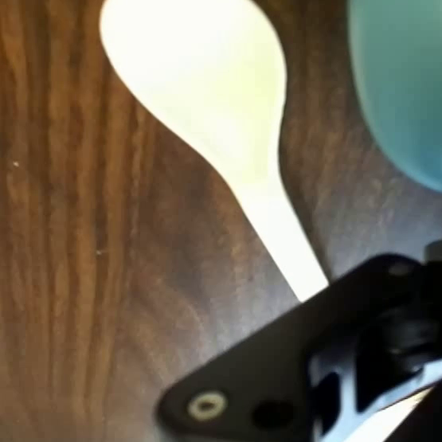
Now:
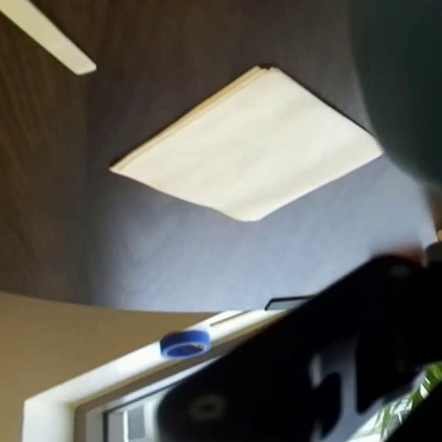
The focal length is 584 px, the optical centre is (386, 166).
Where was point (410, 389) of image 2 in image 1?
moved
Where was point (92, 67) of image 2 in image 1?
hidden
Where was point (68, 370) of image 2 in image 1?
out of view
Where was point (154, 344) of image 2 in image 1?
out of view
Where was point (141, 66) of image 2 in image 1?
hidden
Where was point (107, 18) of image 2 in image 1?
hidden
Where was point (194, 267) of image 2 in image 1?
out of view
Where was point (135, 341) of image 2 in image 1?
out of view
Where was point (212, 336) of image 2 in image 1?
out of view
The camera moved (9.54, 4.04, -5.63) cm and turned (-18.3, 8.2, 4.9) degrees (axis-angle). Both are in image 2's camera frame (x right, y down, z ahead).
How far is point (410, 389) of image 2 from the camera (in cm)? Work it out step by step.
Same point in image 1: it moved, so can't triangulate
Estimated depth ≈ 12.4 cm
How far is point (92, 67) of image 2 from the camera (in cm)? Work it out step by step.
Same point in image 1: hidden, so can't triangulate
Estimated depth ≈ 27.8 cm
